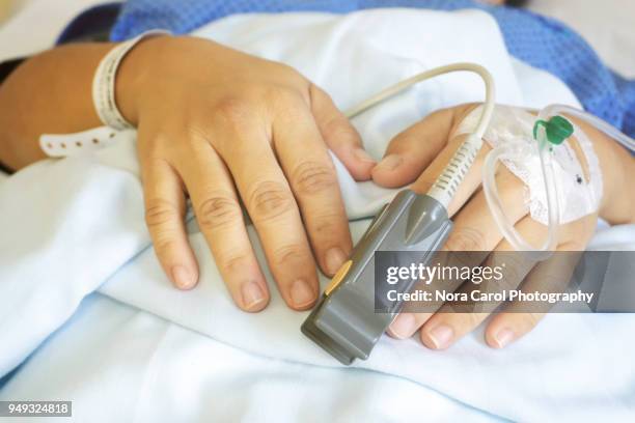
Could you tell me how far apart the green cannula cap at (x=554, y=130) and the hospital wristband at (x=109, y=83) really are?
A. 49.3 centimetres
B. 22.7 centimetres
B
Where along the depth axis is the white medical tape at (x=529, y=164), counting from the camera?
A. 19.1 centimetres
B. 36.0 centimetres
B
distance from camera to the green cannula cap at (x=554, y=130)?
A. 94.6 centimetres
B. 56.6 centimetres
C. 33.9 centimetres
C
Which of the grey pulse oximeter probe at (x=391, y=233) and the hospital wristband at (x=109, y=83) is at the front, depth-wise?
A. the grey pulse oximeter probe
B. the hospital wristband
A
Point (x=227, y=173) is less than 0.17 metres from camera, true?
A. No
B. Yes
A
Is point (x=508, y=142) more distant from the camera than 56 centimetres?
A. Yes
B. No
B
